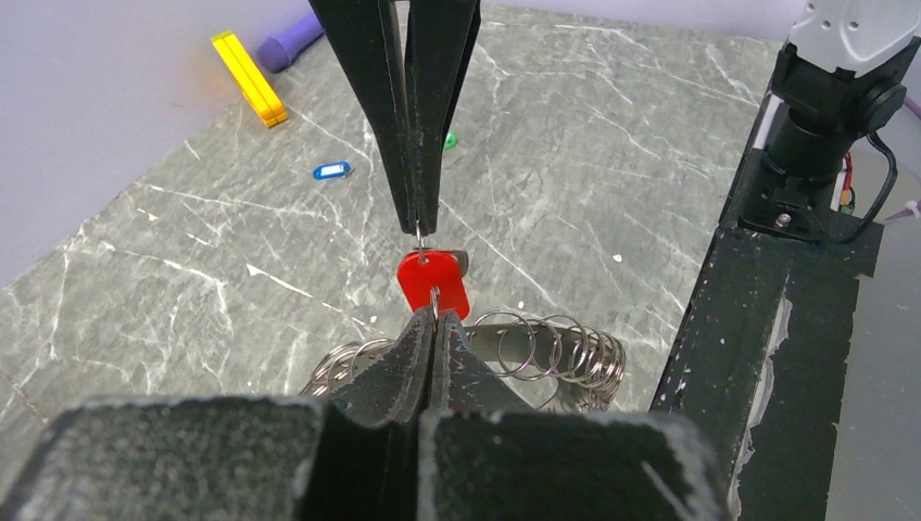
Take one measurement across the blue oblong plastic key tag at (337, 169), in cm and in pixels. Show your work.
Physical size ≈ 5.1 cm
Edges: (312, 173), (351, 167)
Size in pixels = sqrt((351 - 312)^2 + (173 - 167)^2) = 39 px
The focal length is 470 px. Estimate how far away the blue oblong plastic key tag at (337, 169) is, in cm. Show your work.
Depth = focal length * physical size / size in pixels = 470 * 5.1 / 39 = 61.5 cm
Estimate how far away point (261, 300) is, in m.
0.491
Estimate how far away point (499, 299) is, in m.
0.449
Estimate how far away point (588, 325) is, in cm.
41.8
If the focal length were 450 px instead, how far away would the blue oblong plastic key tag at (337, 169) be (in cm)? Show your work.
Depth = focal length * physical size / size in pixels = 450 * 5.1 / 39 = 58.8 cm
